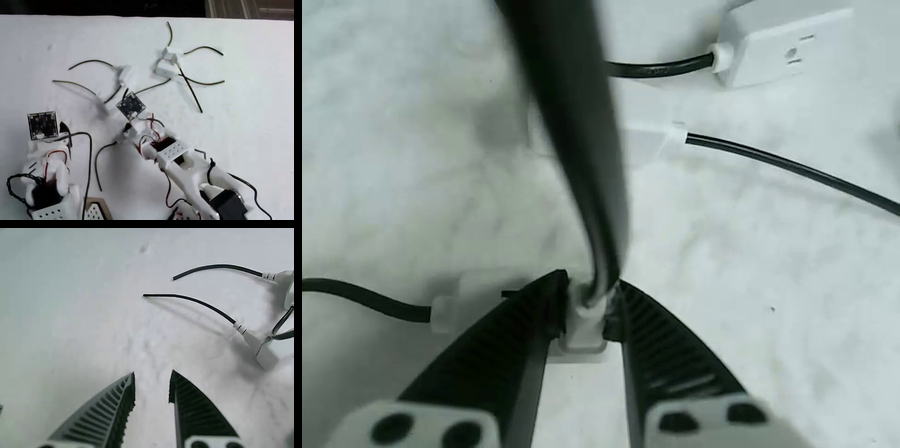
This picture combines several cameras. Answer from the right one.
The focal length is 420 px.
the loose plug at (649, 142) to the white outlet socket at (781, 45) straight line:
0.066 meters.
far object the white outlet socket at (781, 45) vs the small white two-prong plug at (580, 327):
The white outlet socket.
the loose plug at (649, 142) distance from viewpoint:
0.163 meters.
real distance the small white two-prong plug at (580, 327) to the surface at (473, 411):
0.051 meters.
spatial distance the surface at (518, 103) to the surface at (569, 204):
0.049 meters.
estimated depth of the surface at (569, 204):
0.160 meters.
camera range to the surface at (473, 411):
0.075 meters.
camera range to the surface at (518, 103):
0.173 meters.
